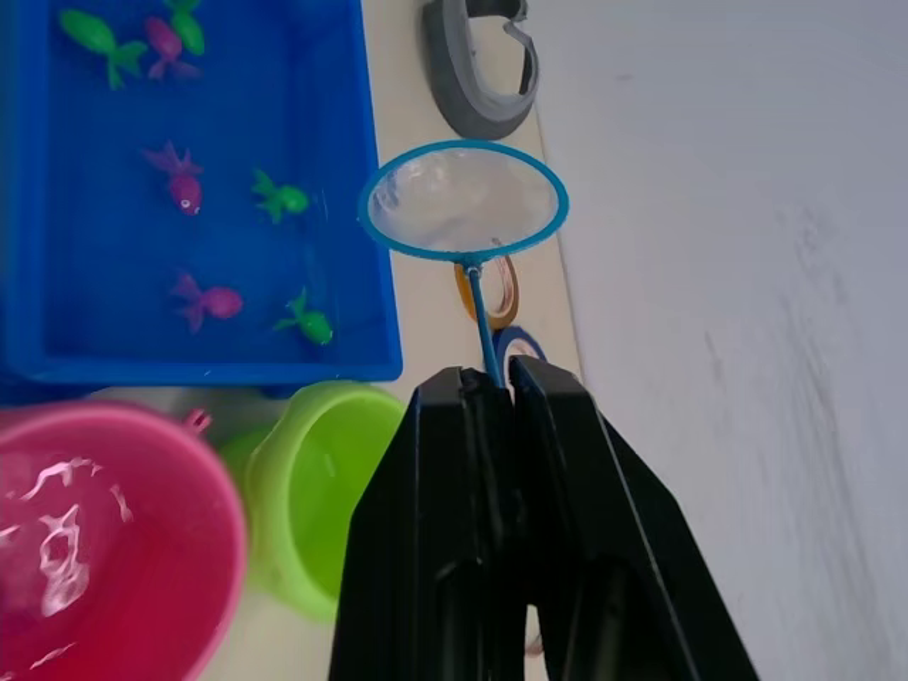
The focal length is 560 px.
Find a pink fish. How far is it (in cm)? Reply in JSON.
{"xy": [185, 187], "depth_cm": 28.8}
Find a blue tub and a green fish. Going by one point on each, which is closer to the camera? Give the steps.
Blue tub: at (102, 244), depth: about 25.4 cm
Green fish: at (291, 199), depth: about 33.8 cm
Comparison: 25.4 < 33.8
Closer: blue tub
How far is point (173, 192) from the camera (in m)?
0.285
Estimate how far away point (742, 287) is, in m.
0.573
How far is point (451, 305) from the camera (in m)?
0.459
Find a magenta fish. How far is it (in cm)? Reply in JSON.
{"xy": [165, 41], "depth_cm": 28.9}
